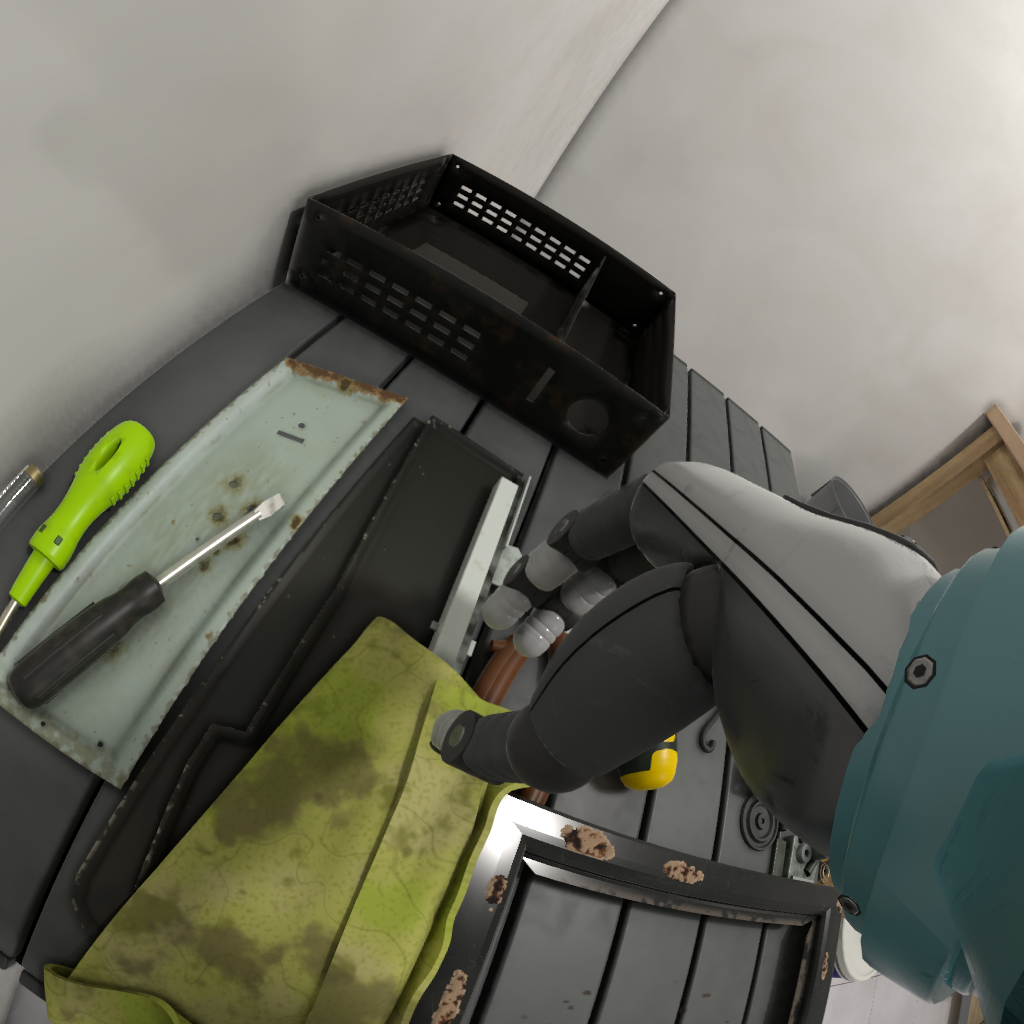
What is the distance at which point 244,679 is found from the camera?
0.582 ft

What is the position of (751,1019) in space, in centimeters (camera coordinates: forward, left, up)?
(16.8, -14.3, -30.4)

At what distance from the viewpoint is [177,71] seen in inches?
4.38

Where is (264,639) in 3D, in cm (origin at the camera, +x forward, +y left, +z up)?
(19.0, 10.4, -5.3)

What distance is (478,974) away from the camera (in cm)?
13.2

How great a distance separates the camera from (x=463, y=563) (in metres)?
0.251

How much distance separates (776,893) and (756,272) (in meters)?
1.293

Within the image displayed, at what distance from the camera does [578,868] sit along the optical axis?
178mm

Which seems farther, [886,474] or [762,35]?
[886,474]

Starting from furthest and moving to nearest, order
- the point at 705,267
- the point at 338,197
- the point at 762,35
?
the point at 705,267, the point at 762,35, the point at 338,197

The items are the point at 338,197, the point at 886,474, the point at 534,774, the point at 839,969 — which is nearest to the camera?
the point at 534,774

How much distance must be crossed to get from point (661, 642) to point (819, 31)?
1366mm

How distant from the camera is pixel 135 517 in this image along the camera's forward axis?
0.600ft

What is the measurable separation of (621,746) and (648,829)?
190 mm

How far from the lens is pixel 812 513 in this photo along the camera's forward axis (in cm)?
8.2

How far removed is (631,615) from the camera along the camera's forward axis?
8.5 cm

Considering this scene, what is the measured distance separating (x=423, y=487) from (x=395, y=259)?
0.145 metres

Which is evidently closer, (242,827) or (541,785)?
(541,785)

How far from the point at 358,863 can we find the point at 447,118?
54.2cm

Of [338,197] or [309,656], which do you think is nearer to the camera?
[309,656]

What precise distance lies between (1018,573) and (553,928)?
230 millimetres

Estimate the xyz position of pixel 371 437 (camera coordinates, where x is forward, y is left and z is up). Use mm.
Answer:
(269, 77, 41)

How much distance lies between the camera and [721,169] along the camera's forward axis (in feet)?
3.061
